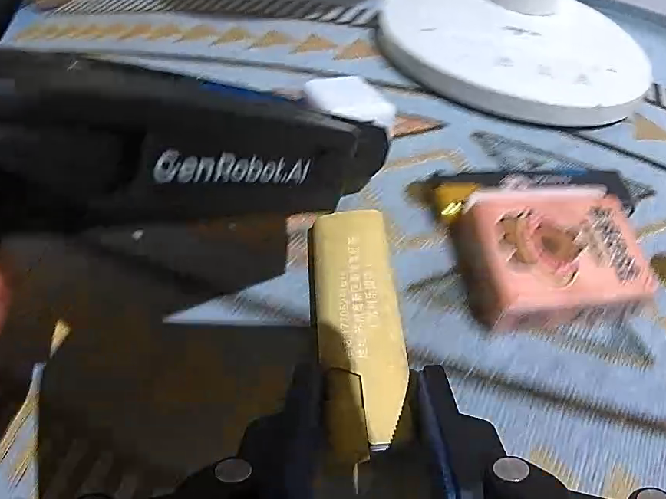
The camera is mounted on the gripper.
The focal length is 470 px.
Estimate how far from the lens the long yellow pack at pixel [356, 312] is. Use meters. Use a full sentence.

Relative to the camera, the long yellow pack at pixel [356, 312] sits at a depth of 0.127 meters.

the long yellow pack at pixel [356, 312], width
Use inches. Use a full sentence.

The physical width of the long yellow pack at pixel [356, 312] comes out to 0.9 inches.

